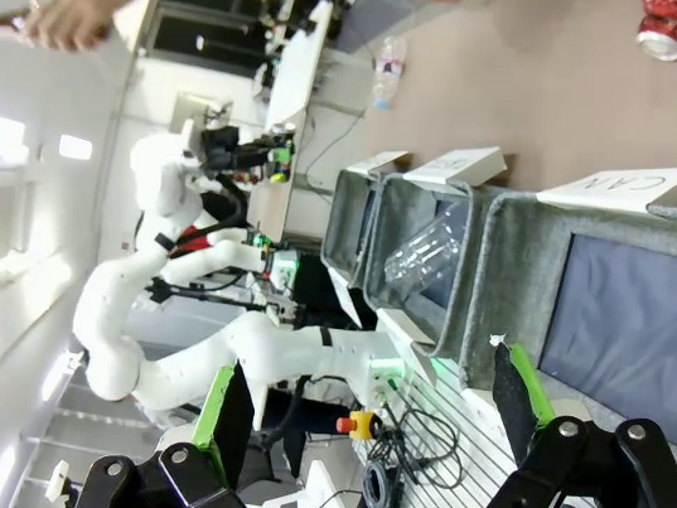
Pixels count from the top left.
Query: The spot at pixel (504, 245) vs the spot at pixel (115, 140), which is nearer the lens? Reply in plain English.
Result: Going with the spot at pixel (504, 245).
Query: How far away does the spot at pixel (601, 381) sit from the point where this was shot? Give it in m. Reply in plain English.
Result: 0.39 metres from the camera.
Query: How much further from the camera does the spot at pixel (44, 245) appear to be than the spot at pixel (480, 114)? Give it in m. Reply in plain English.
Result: 2.60 metres farther.
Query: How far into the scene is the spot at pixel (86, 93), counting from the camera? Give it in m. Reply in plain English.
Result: The spot at pixel (86, 93) sits about 3.79 metres away.
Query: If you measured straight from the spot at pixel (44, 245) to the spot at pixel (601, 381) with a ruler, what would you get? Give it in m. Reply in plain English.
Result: They're about 3.95 metres apart.
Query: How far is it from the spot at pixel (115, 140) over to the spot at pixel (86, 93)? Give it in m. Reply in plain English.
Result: Just about 1.02 metres.
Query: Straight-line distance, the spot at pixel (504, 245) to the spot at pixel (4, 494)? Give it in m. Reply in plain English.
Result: Looks like 3.30 metres.
